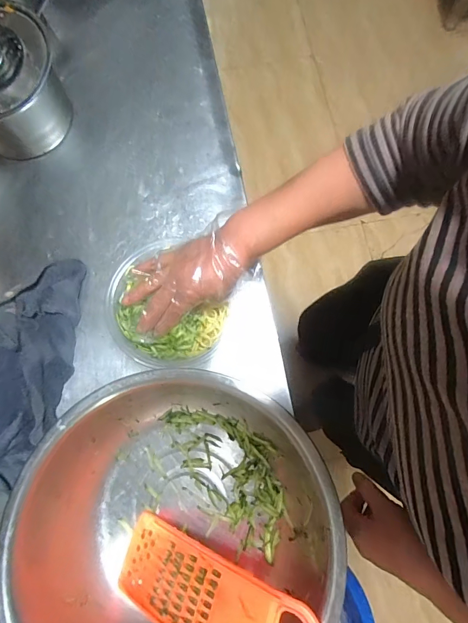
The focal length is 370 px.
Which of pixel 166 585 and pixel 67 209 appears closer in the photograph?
pixel 166 585

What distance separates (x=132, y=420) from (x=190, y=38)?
2.146ft

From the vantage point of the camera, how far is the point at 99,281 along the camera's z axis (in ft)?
1.796

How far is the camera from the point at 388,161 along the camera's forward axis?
0.335 m

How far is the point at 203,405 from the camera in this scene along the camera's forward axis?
19.25 inches

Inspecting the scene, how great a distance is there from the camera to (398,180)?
1.105 feet

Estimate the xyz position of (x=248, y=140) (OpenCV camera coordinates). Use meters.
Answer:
(0.064, -0.780, 1.650)

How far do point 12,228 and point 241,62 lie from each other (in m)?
1.596

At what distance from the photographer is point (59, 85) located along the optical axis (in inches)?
23.34

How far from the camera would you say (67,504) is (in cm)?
44.6

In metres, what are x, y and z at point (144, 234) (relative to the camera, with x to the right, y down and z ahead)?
(-0.136, -0.119, 0.558)

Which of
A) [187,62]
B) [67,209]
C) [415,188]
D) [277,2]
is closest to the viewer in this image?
[415,188]

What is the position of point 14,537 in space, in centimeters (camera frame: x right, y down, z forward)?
(-21.7, 22.4, 36.9)

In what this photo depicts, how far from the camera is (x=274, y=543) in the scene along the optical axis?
46.5cm

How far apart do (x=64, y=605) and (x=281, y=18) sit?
2272 mm

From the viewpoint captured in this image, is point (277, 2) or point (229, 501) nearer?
point (229, 501)

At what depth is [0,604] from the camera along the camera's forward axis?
0.354m

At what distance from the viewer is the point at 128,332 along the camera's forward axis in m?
0.458

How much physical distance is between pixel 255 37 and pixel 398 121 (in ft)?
5.953

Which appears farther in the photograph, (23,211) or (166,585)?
(23,211)

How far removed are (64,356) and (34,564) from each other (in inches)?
9.39

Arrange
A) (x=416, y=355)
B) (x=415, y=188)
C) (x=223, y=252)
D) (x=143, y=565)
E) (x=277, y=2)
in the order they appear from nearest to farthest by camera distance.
(x=416, y=355)
(x=415, y=188)
(x=223, y=252)
(x=143, y=565)
(x=277, y=2)

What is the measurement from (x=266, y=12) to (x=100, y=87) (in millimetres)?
1654
